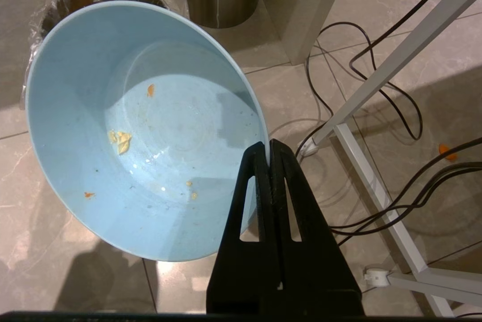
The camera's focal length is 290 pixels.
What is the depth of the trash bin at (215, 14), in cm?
81.0
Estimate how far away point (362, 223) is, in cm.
69.7
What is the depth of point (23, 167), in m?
0.660
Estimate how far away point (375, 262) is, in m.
0.686
